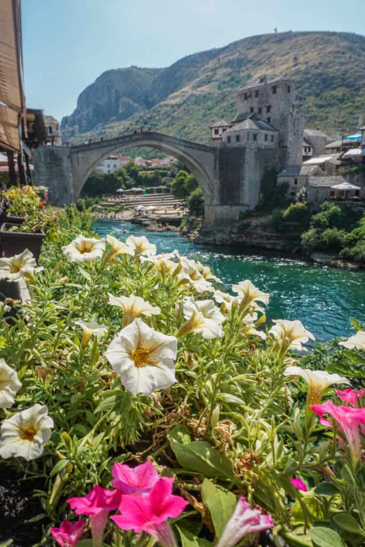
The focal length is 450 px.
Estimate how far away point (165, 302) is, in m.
0.484
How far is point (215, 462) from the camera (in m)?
0.439
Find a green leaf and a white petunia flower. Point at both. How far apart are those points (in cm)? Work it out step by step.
Green leaf: at (201, 458), depth ≈ 43.7 cm
White petunia flower: at (143, 358), depth ≈ 43.2 cm
Offset in the image plane ≈ 11.3 cm
Depth offset = 43.7 - 43.2 = 0.5 cm
Straight-line distance = √(offset in the image plane² + depth offset²) = √(11.3² + 0.5²) = 11.3 cm
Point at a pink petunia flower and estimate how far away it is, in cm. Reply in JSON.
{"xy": [135, 478], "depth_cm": 41.8}
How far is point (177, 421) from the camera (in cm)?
45.2
